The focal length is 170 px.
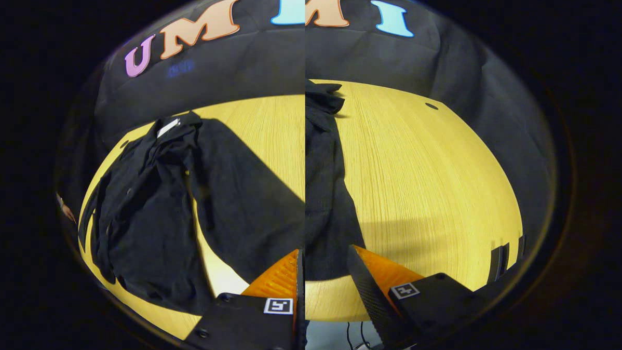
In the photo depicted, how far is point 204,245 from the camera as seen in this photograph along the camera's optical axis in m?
0.16

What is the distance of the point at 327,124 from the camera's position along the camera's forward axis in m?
0.30

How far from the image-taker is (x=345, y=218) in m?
0.18

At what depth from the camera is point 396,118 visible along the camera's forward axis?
0.36 m

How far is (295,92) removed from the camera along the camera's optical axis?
0.52m

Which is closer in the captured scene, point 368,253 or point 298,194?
point 368,253

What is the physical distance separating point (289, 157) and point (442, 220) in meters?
0.25

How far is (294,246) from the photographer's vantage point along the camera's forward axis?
0.16 metres

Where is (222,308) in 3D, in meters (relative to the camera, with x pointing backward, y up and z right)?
(-0.044, -0.065, -0.038)

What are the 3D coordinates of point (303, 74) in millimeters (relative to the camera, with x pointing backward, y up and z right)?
(-629, 501, -22)

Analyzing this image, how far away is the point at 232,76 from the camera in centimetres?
61.8

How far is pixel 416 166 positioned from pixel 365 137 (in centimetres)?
10.8

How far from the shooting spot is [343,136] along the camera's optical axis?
0.30 metres

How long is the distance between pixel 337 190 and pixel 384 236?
84 millimetres

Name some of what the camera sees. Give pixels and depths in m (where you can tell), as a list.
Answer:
- garment [148,219]
- sleeve [243,199]: 0.204 m

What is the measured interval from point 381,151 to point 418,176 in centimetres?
7.6

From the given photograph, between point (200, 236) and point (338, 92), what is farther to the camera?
point (338, 92)

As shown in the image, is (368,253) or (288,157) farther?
(288,157)
